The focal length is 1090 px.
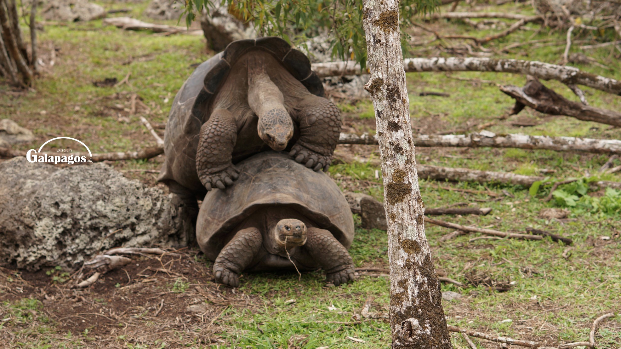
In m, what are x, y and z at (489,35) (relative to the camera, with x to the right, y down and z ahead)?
(3.31, -2.56, 20.12)

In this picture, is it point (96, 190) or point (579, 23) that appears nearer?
point (96, 190)

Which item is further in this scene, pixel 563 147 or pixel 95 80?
pixel 95 80

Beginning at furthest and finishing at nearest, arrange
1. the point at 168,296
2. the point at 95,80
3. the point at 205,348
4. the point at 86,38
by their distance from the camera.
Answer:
the point at 86,38 > the point at 95,80 > the point at 168,296 > the point at 205,348

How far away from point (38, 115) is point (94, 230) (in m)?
6.23

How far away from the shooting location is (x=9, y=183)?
746cm

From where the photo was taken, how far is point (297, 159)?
764 centimetres

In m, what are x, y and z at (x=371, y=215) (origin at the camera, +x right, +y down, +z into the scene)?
(0.50, 0.33, 8.93)

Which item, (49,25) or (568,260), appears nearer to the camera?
(568,260)

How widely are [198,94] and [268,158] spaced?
2.21ft

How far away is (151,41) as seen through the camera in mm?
20019

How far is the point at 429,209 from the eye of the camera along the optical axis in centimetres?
945

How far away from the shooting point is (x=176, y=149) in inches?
316

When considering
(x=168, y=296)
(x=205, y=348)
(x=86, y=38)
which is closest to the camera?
(x=205, y=348)

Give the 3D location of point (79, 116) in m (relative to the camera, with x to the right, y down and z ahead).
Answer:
(-2.85, -0.72, 13.43)

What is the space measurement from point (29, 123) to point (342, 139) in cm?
389

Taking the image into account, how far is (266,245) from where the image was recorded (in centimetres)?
713

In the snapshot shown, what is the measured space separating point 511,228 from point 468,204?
1151 millimetres

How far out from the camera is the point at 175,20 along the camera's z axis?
24191 millimetres

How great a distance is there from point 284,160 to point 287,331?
2169 mm

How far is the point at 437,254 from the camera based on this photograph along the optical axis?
25.9 ft

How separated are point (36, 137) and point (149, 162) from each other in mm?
1474

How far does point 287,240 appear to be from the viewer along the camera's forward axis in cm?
656
